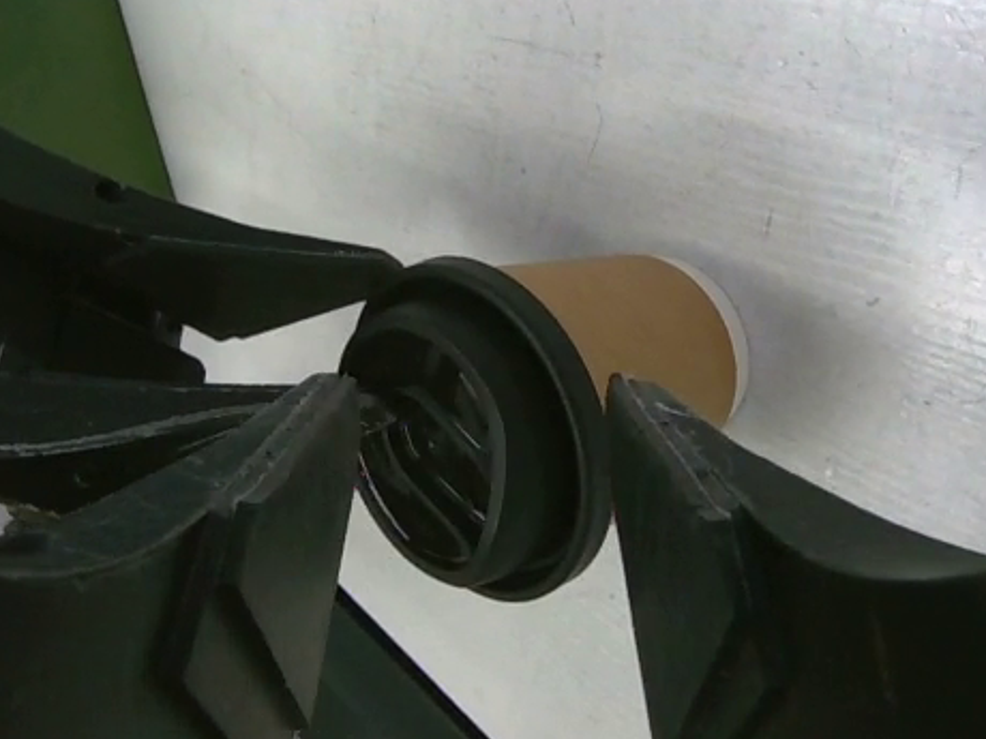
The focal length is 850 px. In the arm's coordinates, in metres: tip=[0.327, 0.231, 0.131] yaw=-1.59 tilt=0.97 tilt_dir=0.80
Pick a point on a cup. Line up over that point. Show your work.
Cup: pixel (650, 326)
Spot straight below the gripper: (807, 231)
Error right in the image ≈ -0.019 m
Error up in the image ≈ -0.021 m
Image right, in the arm's axes = (cos(yaw), sin(yaw)) = (cos(-1.59), sin(-1.59)) = (-0.019, -1.000)
Image up, in the arm's axes = (-sin(yaw), cos(yaw)) = (1.000, -0.019)
Move = error right · image right + error up · image up = -0.019 · (-0.019, -1.000) + (-0.021) · (1.000, -0.019) = (-0.021, 0.019) m
New position = tip + move = (0.327, 0.231) + (-0.021, 0.019) = (0.306, 0.250) m
Length of the move = √((-0.021)² + 0.019²) = 0.028 m
Lined up to begin with (within 0.02 m)? 0.028 ≥ 0.02, so no
